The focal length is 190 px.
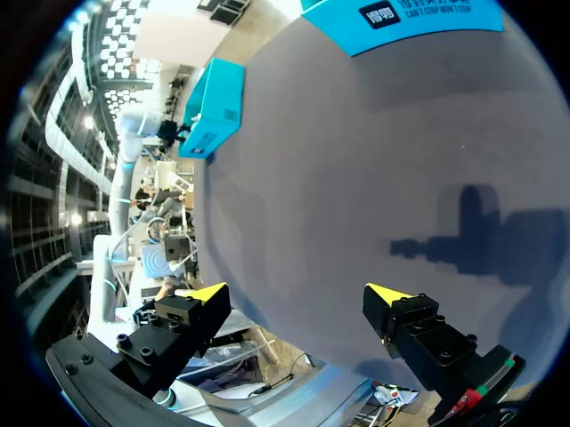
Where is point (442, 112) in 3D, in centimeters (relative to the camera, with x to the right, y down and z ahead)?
(20.2, -14.8, 17.0)

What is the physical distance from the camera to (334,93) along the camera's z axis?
0.293 metres

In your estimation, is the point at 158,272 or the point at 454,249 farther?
the point at 158,272

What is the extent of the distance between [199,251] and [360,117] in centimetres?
97.8

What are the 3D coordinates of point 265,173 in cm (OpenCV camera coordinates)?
(-7.7, -11.1, 44.7)

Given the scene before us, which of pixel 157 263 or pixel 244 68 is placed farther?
pixel 157 263

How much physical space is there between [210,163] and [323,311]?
0.725 meters

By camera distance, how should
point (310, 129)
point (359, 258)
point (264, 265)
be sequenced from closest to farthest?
point (359, 258) < point (310, 129) < point (264, 265)

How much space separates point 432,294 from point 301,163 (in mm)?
329

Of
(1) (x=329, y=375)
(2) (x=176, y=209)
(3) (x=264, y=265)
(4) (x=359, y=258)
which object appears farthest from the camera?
(2) (x=176, y=209)

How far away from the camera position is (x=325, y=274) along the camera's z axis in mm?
336

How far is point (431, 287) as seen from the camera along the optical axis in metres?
0.201

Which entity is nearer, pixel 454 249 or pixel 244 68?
pixel 454 249

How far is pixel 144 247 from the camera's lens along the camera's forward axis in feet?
7.921

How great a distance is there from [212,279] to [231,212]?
1.393 feet

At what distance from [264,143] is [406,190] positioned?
1.177 ft

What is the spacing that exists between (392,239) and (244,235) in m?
0.414

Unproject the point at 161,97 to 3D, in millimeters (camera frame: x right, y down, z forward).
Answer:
(-5490, -4920, 4855)

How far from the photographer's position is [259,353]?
211.8cm

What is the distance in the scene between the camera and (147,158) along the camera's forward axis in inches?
208.64

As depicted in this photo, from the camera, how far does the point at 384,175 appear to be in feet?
0.818

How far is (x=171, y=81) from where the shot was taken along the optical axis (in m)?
4.821

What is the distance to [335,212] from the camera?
315 millimetres
